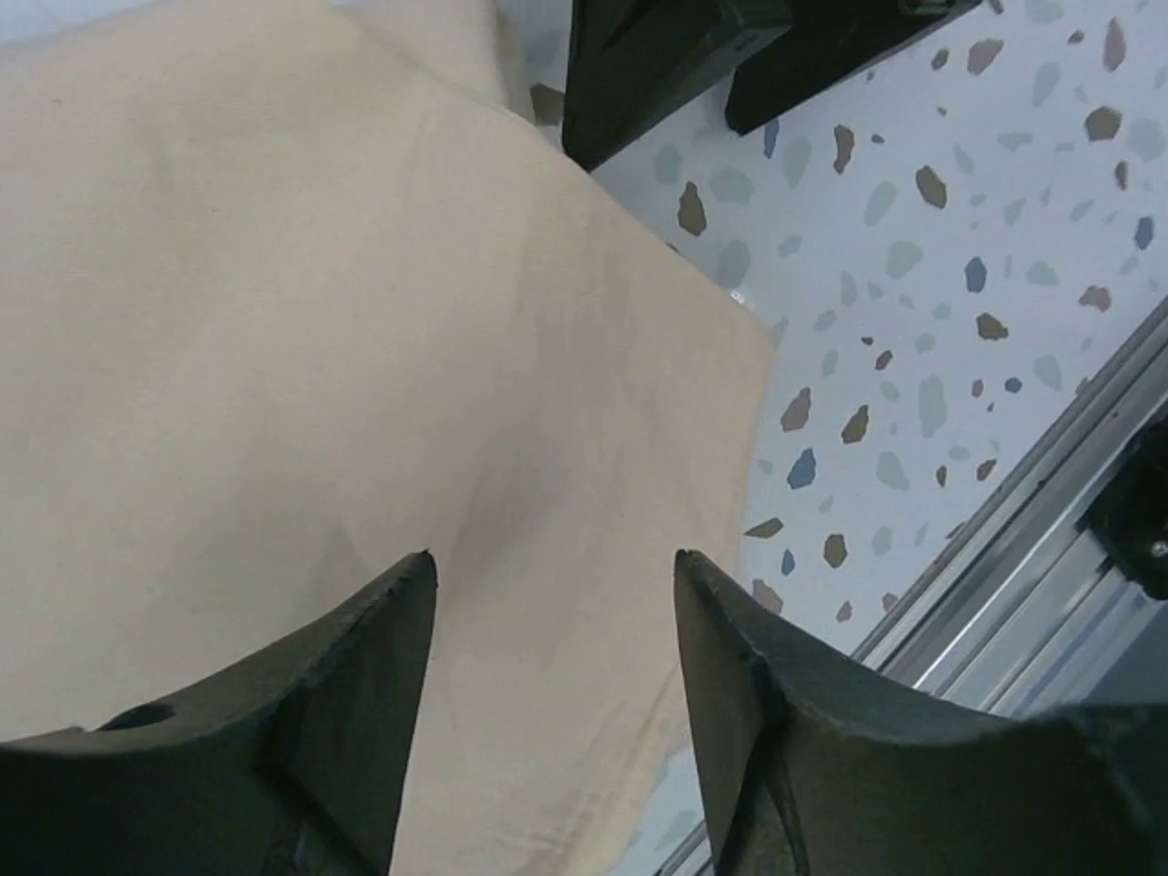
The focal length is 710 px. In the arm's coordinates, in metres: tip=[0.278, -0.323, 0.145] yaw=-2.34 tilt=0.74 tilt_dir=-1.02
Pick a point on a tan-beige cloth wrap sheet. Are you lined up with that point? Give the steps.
Tan-beige cloth wrap sheet: pixel (331, 329)
Where the gripper would land if lowered straight down: (509, 484)
Offset right in the image ≈ -0.053 m
Offset up in the image ≈ 0.049 m
Image right, in the arm's axes = (cos(yaw), sin(yaw)) = (cos(-2.34), sin(-2.34)) = (-0.696, -0.718)
Image up, in the arm's axes = (-sin(yaw), cos(yaw)) = (0.718, -0.696)
Move = offset right × image right + offset up × image up = -0.053 × (-0.696, -0.718) + 0.049 × (0.718, -0.696) = (0.072, 0.004) m
Goal = tip + move = (0.278, -0.323) + (0.072, 0.004) = (0.350, -0.319) m
Length of the move = √(0.072² + 0.004²) = 0.072 m
Lined up (within 0.02 m)? 0.072 ≥ 0.02, so no
